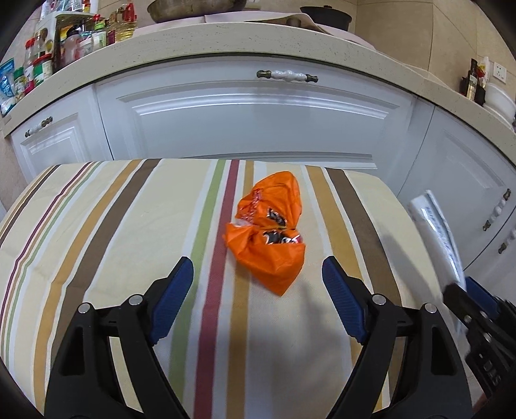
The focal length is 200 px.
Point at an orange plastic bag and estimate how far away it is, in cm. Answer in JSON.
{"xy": [264, 240], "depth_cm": 14.2}
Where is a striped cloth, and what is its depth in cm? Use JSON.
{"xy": [92, 231], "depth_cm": 17.1}
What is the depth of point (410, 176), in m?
0.49
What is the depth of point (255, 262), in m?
0.13
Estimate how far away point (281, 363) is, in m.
0.10
